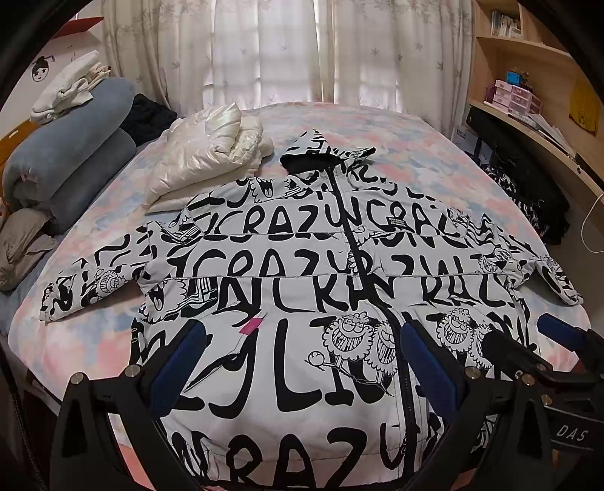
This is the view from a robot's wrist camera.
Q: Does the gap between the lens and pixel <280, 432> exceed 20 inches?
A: nope
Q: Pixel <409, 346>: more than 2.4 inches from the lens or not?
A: yep
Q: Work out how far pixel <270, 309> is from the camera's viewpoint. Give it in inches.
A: 11.9 inches
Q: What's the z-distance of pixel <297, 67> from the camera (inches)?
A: 41.3 inches
